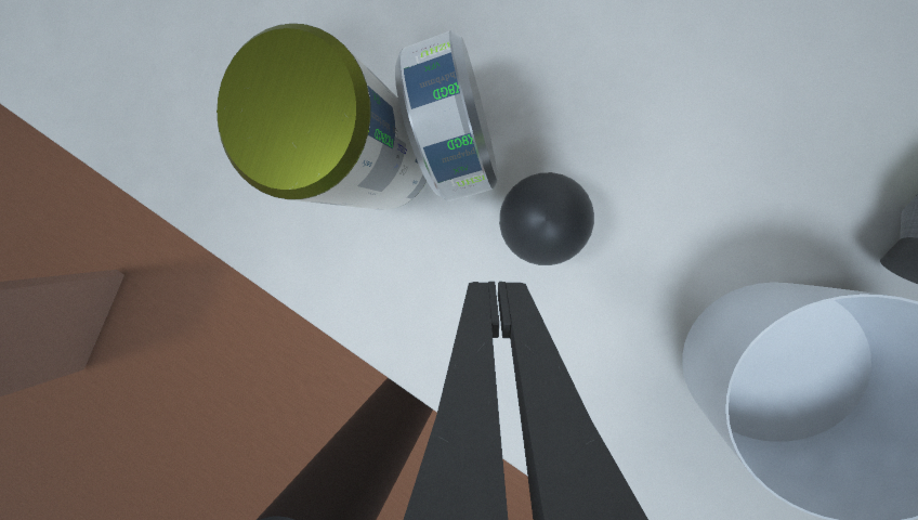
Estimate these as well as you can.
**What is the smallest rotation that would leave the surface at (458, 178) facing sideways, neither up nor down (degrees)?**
~33 deg

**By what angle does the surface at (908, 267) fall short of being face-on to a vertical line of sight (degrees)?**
~89 deg

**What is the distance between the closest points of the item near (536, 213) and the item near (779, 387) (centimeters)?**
~8.6 centimetres

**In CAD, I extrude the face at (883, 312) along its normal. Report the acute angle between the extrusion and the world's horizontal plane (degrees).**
~4 deg

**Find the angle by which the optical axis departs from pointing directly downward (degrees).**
~12 deg

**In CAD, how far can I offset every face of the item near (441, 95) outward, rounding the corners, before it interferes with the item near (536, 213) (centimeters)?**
~0.9 centimetres

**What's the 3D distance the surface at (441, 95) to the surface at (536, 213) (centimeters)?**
~7.5 centimetres

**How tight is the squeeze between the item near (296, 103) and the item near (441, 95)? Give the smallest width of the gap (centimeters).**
~0.5 centimetres

